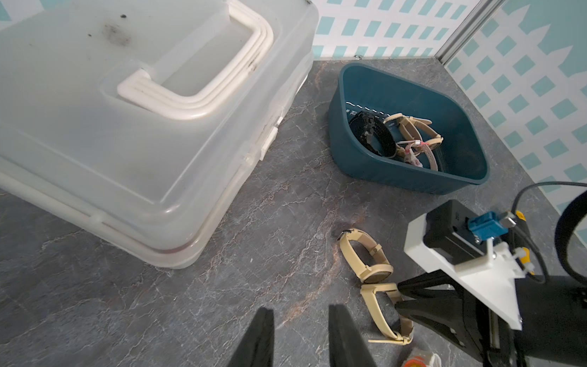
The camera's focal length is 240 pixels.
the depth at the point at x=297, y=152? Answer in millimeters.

Looks like 329mm.

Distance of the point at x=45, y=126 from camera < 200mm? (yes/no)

Yes

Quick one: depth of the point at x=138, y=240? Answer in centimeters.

It's about 14.7cm away.

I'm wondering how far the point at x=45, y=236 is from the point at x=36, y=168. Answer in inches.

Around 5.1in.

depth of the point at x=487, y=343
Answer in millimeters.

About 186mm from the camera.

